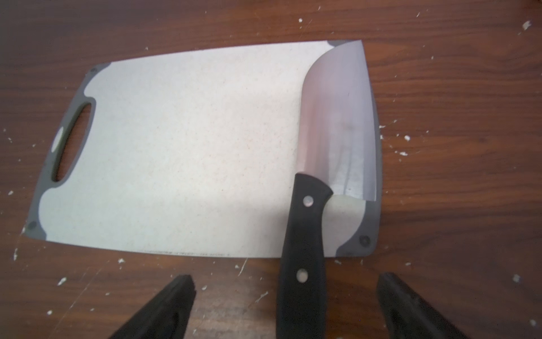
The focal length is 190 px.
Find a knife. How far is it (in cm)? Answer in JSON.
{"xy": [336, 144], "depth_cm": 17.9}
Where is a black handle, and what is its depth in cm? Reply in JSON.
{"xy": [300, 297], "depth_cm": 13.3}
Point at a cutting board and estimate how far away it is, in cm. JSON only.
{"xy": [177, 181], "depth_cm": 19.2}
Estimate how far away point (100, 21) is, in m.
0.306
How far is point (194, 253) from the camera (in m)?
0.169
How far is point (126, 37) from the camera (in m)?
0.283
